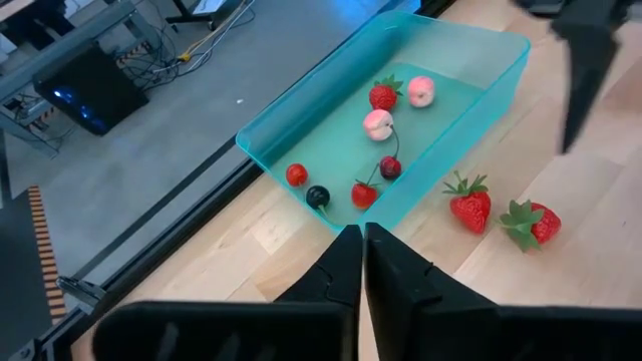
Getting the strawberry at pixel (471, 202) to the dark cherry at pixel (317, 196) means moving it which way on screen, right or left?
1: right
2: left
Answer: 2
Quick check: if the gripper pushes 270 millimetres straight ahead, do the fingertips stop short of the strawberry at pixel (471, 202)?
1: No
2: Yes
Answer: 1
